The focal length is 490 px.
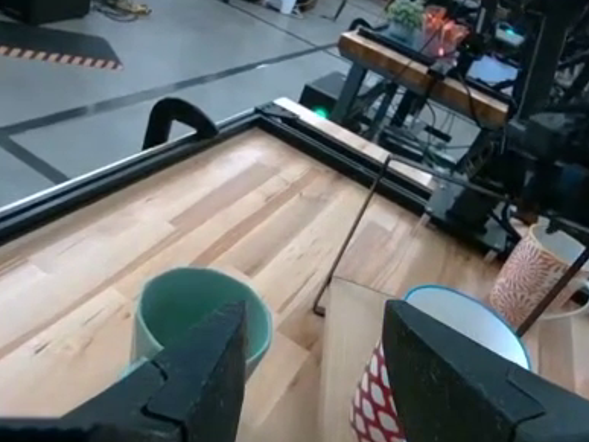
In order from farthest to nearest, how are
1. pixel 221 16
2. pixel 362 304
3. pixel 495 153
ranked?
pixel 221 16 > pixel 495 153 > pixel 362 304

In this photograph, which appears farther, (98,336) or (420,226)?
(420,226)

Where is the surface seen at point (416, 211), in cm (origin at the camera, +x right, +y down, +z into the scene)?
(18.6, -1.5, 76.7)

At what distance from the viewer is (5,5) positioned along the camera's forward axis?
124.12 inches

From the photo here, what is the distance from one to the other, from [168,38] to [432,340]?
13.618ft

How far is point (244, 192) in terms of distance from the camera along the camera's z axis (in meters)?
0.645

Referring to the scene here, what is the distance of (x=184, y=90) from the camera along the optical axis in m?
3.152

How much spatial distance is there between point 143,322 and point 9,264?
20.0 centimetres

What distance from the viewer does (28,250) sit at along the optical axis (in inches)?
17.03

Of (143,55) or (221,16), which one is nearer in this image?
(143,55)

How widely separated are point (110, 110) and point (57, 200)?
2.329 m

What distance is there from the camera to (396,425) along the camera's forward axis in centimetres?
31.2

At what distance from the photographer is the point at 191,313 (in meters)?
0.358

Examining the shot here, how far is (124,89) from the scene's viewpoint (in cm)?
287.8

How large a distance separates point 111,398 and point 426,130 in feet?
10.558

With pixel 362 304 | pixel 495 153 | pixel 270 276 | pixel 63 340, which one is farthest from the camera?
pixel 495 153

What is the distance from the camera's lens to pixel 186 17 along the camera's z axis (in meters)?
4.456

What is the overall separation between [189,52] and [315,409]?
12.259ft

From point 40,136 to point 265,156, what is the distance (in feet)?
6.031

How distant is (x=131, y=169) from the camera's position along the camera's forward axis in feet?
1.889

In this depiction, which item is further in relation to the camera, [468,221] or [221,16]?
[221,16]

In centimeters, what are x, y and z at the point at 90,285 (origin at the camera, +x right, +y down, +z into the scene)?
(-18.0, 5.7, 42.6)

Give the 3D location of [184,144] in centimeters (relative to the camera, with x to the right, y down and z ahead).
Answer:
(-14.9, -10.4, 66.9)
